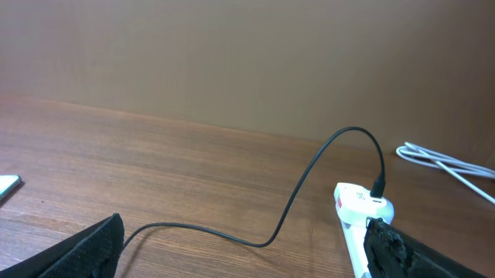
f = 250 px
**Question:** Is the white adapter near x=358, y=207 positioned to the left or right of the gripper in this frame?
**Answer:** right

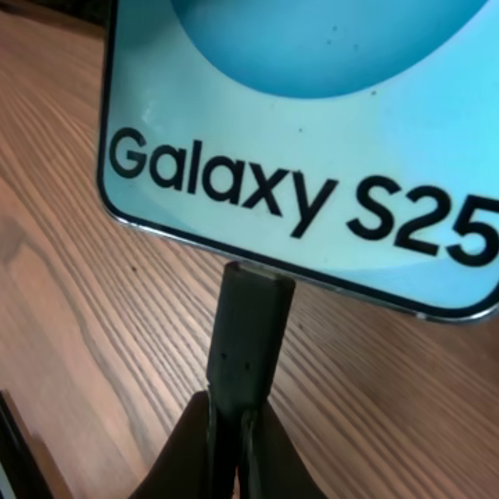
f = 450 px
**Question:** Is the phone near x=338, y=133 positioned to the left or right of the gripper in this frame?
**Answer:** right

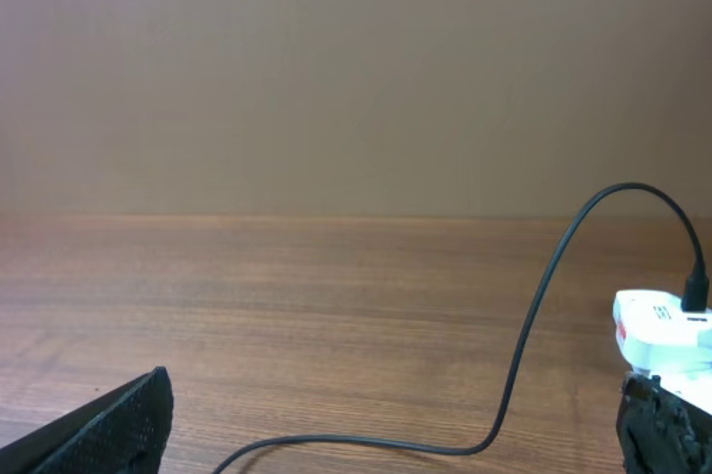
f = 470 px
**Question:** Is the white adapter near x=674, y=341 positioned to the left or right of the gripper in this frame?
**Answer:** right

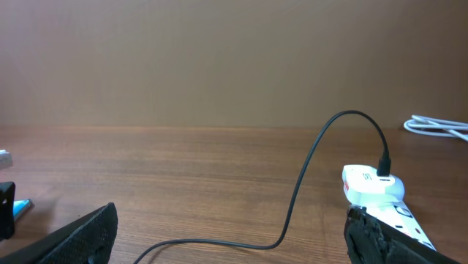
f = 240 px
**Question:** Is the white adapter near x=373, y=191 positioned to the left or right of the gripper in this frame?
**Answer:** right

